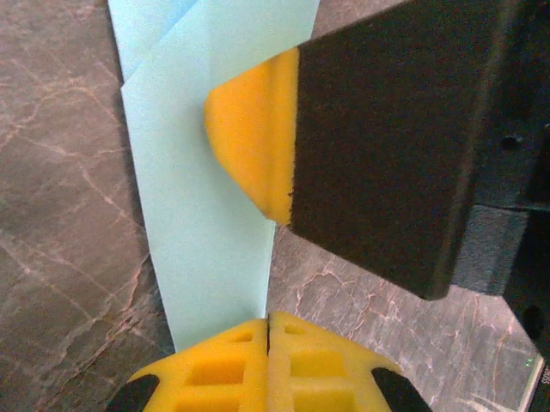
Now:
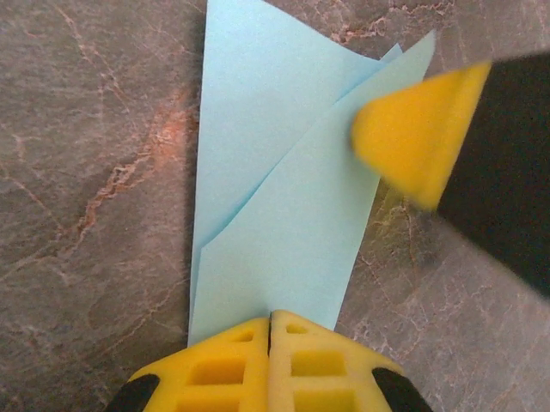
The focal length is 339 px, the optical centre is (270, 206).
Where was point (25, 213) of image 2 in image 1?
out of view
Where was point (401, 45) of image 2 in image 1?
out of view
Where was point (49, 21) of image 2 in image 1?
out of view
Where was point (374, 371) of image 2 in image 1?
on the gripper
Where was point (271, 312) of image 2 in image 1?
moved
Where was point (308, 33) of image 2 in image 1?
out of view
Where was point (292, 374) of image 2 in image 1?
on the gripper
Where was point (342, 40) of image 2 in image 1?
out of view
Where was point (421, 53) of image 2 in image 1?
out of view
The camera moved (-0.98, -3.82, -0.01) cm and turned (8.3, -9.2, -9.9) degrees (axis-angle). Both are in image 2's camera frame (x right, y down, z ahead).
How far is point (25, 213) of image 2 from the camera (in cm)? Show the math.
In image 1: out of view, so can't triangulate
Estimated depth ~ 6.7 cm
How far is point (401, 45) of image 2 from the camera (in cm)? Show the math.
In image 1: out of view, so can't triangulate
Estimated depth ~ 12.4 cm
